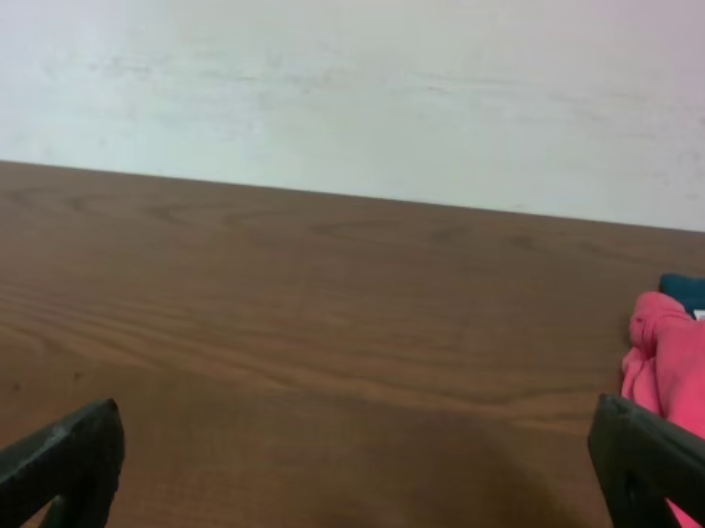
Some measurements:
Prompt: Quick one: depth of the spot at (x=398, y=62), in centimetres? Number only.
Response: 51.2

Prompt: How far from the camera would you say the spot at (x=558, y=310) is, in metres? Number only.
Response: 0.422

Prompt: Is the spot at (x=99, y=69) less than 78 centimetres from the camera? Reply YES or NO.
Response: YES

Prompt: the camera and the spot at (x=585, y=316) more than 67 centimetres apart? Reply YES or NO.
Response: NO

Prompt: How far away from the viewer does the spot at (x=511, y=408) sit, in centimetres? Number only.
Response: 32.2

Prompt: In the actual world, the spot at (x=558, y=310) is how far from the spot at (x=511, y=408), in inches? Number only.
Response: 5.4

